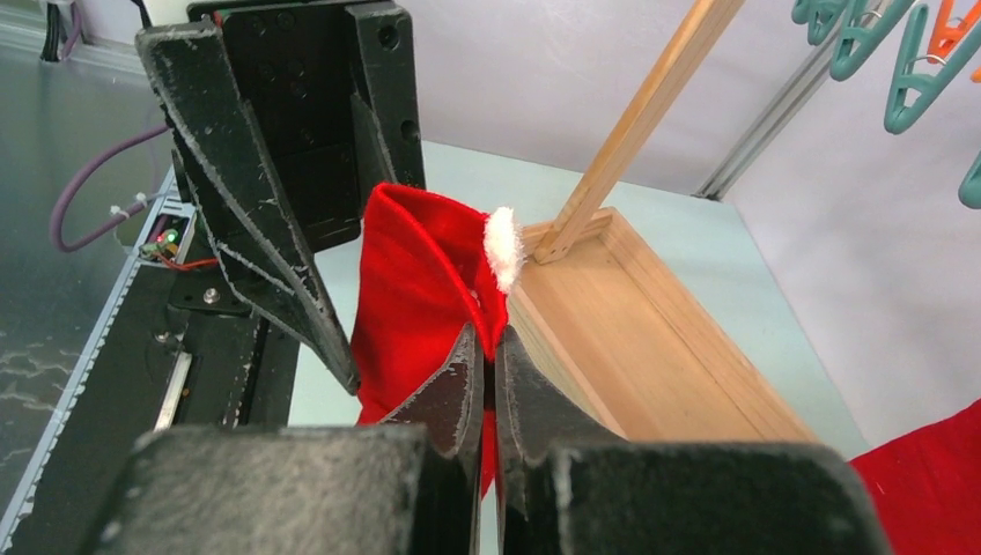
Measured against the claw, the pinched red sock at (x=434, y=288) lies left.
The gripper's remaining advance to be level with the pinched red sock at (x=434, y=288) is 1.1 cm.
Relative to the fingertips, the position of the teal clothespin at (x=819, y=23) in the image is higher.
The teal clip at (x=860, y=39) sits 28.0 cm from the camera.
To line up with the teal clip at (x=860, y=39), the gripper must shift right.
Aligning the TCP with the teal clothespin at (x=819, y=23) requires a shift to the right.
